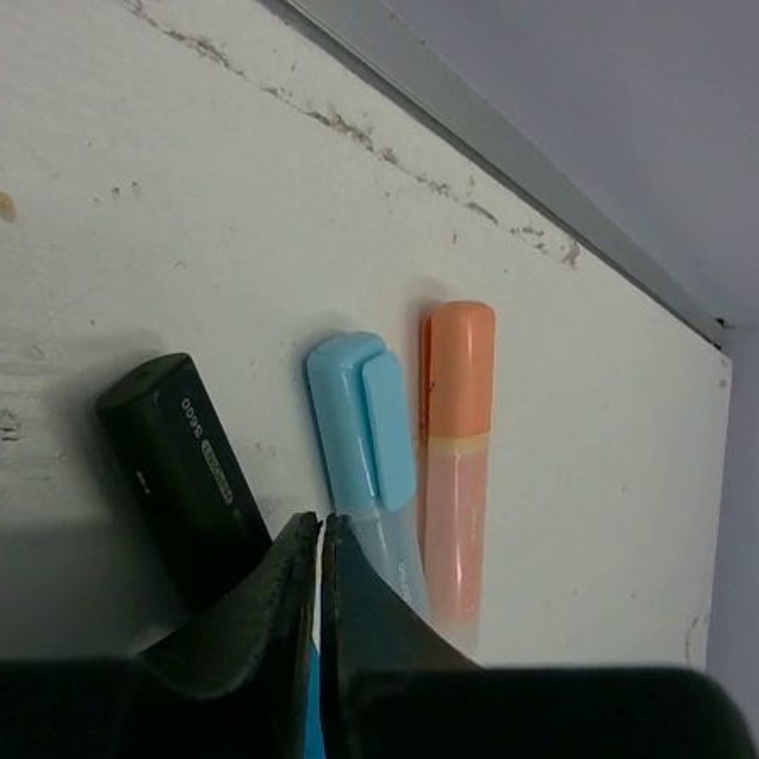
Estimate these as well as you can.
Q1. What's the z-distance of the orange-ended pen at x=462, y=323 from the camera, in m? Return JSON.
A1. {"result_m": 0.193}

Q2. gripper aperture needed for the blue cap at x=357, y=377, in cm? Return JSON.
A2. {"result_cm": 2.3}

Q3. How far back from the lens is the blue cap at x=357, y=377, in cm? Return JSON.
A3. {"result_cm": 15.8}

